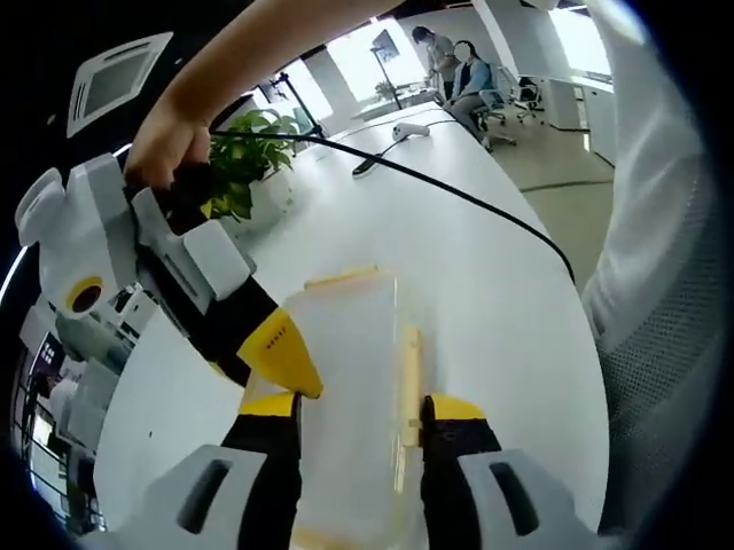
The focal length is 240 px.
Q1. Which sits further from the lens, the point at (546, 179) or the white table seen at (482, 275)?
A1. the point at (546, 179)

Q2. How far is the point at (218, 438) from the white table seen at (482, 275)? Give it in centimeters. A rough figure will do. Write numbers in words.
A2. thirty-five centimetres

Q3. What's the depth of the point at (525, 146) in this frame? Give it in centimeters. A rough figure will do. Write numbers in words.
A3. one hundred seventy-eight centimetres

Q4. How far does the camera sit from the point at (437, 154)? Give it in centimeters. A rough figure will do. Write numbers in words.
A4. forty-seven centimetres

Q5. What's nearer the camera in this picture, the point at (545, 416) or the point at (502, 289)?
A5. the point at (545, 416)

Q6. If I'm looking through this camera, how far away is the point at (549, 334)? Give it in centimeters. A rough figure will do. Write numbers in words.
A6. fourteen centimetres

